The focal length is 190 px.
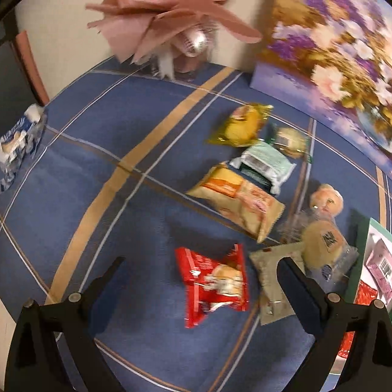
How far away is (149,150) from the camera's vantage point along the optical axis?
25.3cm

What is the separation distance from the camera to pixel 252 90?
33.8 centimetres

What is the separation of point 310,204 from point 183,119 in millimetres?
233

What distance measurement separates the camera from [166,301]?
0.556 ft

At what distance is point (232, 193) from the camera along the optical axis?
0.182 meters

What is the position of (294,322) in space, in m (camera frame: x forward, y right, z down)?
(0.155, 0.113, 0.146)

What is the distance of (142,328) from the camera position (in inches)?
6.10

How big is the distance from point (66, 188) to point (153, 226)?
15.1cm

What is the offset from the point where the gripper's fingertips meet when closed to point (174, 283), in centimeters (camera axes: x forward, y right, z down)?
(5.0, -2.8, 4.9)

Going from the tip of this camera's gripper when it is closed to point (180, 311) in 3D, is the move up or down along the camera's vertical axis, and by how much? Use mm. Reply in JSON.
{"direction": "down", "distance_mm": 78}

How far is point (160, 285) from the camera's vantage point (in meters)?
0.177

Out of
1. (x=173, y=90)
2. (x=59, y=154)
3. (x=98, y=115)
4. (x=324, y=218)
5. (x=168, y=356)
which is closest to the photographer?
(x=168, y=356)

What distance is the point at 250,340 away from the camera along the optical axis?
14.9cm

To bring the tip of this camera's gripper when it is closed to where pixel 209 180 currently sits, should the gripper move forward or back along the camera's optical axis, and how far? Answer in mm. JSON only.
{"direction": "forward", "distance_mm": 62}

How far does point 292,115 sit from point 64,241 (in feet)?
1.442

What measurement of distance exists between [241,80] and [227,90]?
67 mm

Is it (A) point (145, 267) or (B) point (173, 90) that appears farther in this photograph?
(B) point (173, 90)

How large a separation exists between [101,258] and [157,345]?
117 mm

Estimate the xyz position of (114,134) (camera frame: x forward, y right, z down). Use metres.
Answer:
(0.269, -0.132, -0.100)

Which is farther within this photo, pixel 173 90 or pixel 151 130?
pixel 173 90

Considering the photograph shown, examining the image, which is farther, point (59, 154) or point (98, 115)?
point (98, 115)

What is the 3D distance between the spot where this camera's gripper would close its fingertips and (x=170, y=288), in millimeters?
79

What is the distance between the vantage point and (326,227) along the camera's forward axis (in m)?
0.160

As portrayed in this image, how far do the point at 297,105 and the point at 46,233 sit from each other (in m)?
0.500

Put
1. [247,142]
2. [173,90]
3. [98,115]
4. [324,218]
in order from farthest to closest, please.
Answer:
1. [173,90]
2. [98,115]
3. [247,142]
4. [324,218]

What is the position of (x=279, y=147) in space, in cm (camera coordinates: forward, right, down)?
(25.2, 12.5, -7.5)

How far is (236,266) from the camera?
0.574ft
